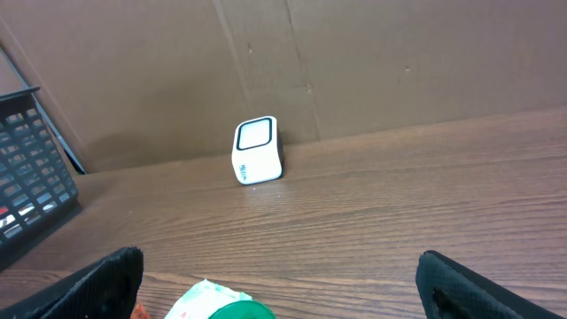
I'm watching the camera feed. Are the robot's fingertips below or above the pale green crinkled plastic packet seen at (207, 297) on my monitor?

Above.

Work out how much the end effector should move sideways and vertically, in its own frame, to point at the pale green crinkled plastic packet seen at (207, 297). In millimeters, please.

Left 74 millimeters, down 175 millimeters.

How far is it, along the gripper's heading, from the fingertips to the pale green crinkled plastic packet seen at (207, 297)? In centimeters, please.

13.1 centimeters.

